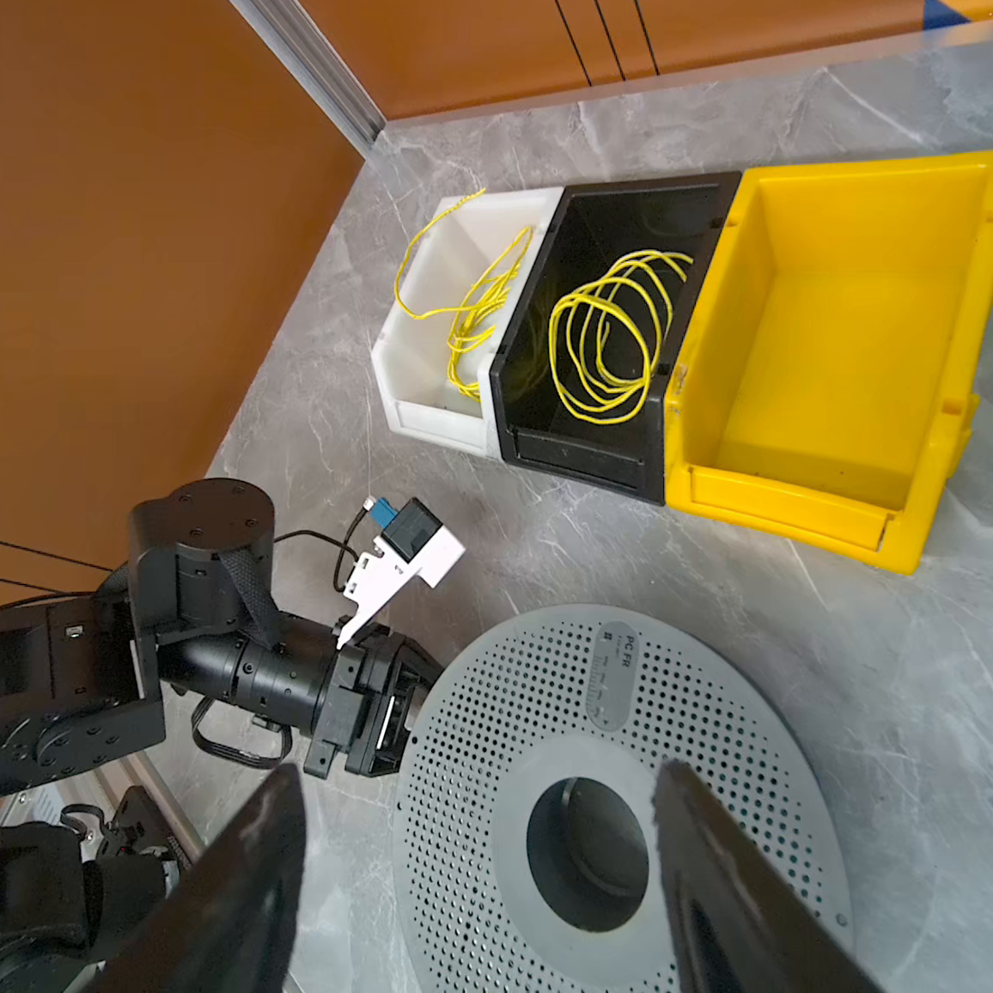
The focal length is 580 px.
1. How far is the black bin @ [667, 214] in front of your fingers, counting only the gripper's forward direction? Answer in mm.
338
2. how far the white bin @ [426, 411] from gripper fingers
Answer in mm.
371
3. Camera view: the black bin @ [667, 214] left or right of the gripper?
right
4. whats the distance gripper tips -> the grey spool @ [581, 694]
Answer in mm.
197
5. Point the gripper at the black bin @ [667, 214]: going by the camera picture, up or down?
up
